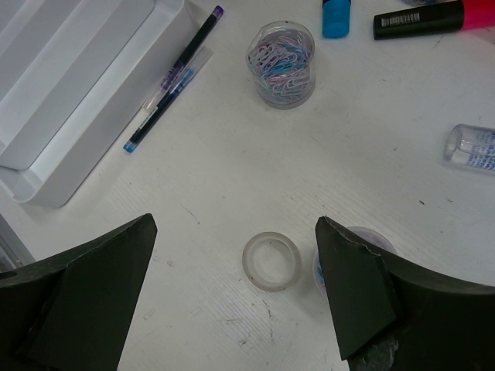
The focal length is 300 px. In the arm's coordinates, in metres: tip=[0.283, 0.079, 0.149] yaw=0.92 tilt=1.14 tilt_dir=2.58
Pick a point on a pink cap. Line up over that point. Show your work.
Pink cap: at (473, 19)
Where the gripper would land: (269, 242)
Offset right in the picture ≈ 0.186 m
Offset up in the picture ≈ 0.191 m
Picture right, in the arm's axes = (cos(yaw), sin(yaw)) = (cos(0.92), sin(0.92)) = (0.606, 0.796)
Picture up, in the arm's axes = (-sin(yaw), cos(yaw)) = (-0.796, 0.606)
Move = offset right × picture right + offset up × picture up = 0.186 × (0.606, 0.796) + 0.191 × (-0.796, 0.606) = (-0.039, 0.264) m
Goal = tip + move = (0.283, 0.079) + (-0.039, 0.264) = (0.244, 0.343) m
Distance to move = √((-0.039)² + 0.264²) = 0.267 m
Lined up before the move (within 0.02 m)? 0.267 ≥ 0.02, so no
